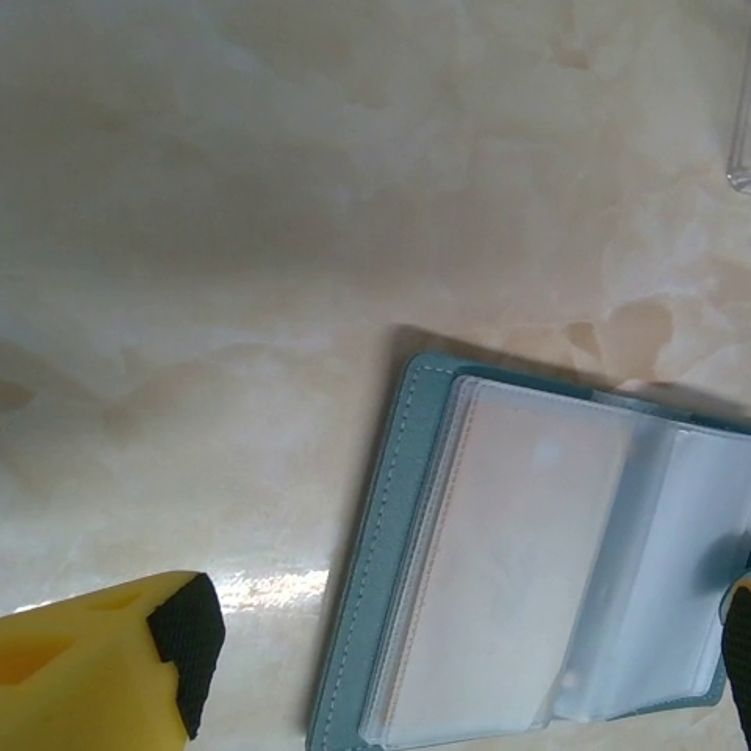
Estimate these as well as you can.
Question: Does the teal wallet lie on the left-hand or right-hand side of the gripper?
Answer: right

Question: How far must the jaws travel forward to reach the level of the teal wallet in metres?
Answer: 0.063

